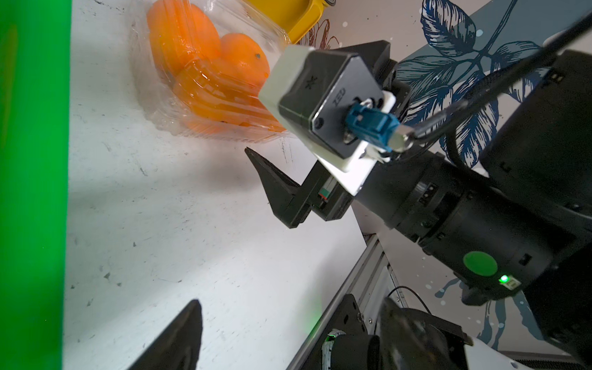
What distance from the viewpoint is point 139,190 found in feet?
0.66

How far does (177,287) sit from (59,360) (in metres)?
0.13

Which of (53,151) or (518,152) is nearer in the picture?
(53,151)

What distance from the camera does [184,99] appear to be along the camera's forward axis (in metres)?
0.21

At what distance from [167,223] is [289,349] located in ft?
0.62

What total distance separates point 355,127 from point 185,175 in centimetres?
20.0

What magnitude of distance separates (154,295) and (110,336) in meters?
0.03

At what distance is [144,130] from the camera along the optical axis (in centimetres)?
21.9

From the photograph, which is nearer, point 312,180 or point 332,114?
point 332,114

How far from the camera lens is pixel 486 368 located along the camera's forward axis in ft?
0.76

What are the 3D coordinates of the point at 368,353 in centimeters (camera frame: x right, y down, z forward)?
(8.1, 17.7, 28.2)

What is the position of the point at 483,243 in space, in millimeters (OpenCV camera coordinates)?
(107, 31, 142)

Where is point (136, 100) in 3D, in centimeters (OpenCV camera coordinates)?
(-15.1, -7.6, 22.0)

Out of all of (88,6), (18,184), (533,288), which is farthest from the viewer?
(88,6)

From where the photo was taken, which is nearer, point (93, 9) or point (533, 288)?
point (533, 288)

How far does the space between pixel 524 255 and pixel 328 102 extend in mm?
140

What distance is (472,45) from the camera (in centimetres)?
39.6

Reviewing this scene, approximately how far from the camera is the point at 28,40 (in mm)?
97

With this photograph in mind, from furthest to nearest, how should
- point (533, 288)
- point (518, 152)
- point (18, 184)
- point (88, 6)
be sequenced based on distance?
point (88, 6)
point (533, 288)
point (518, 152)
point (18, 184)

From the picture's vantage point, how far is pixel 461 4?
39.2cm

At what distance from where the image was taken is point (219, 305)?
0.23m

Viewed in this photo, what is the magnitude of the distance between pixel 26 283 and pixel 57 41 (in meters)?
0.10

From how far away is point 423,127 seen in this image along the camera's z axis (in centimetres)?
8.7
